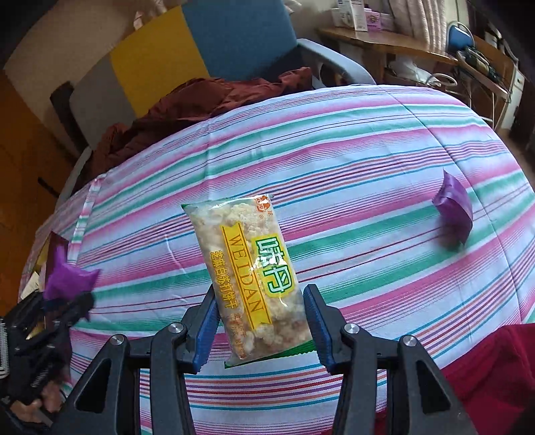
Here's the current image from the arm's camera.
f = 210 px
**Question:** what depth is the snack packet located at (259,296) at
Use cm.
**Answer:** 10.7

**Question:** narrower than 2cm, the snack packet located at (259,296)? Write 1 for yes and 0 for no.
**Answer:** 0

